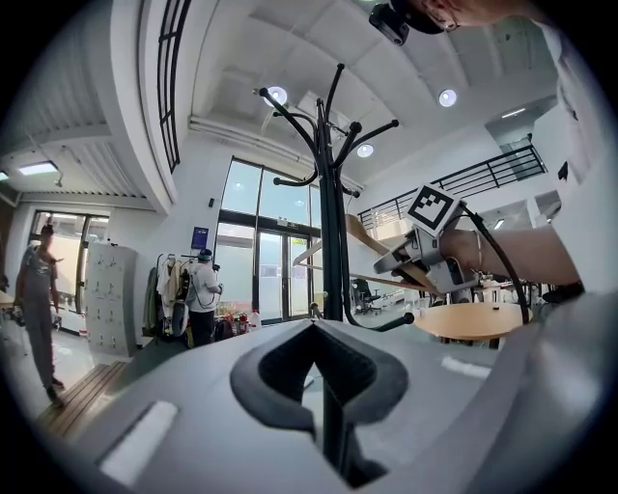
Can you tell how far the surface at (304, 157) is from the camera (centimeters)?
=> About 411.2 cm.
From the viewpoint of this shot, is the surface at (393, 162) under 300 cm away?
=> no
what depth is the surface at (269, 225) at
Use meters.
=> Around 3.770 m.
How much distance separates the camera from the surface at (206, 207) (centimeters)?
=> 274.8 cm, roughly.
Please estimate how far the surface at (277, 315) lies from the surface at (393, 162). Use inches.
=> I'd say 237.0 in.
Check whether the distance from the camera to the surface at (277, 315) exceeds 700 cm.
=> no
